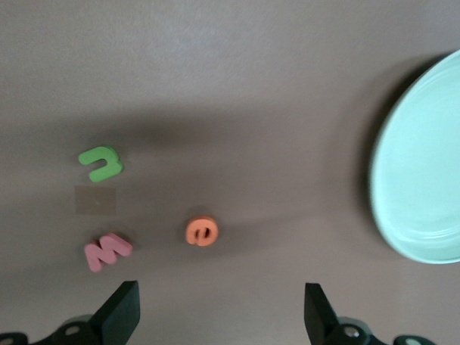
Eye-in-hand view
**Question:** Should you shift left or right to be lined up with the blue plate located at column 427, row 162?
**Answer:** From what I can see, right.

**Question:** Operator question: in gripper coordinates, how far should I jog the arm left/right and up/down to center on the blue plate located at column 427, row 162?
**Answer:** It's 17.9 cm to the right and 6.6 cm up.

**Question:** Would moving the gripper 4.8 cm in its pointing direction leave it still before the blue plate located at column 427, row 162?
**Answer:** Yes

